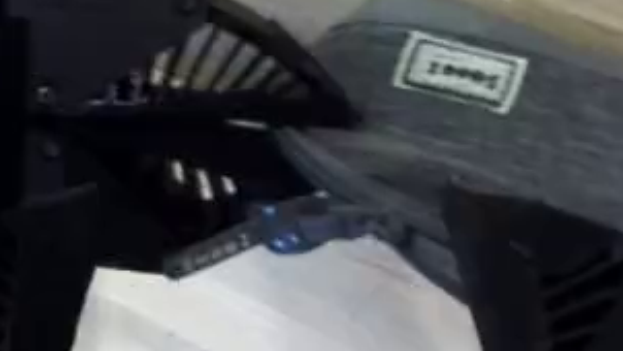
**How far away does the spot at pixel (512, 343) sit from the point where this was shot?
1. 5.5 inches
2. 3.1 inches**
1

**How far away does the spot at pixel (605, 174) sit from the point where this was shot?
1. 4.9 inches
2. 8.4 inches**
2

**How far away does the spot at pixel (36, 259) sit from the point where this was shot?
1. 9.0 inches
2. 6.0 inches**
2

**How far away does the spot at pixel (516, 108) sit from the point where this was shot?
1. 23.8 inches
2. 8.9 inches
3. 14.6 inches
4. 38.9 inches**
2

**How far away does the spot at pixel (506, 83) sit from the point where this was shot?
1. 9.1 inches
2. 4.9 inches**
1

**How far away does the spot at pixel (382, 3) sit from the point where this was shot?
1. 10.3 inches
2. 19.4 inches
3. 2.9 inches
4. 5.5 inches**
1

